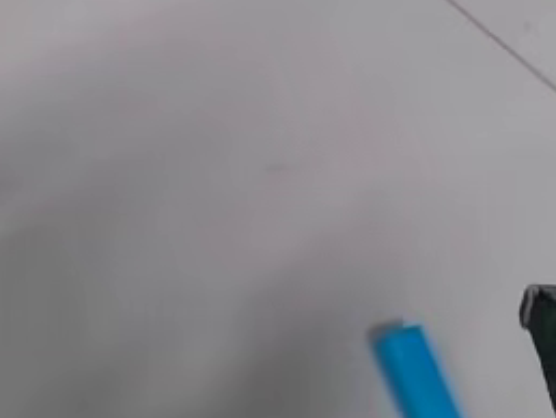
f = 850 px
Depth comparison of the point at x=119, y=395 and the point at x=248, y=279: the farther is the point at x=248, y=279.
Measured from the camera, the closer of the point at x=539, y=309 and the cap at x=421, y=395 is the point at x=539, y=309.
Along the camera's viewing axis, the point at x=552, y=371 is 0.104 m out.
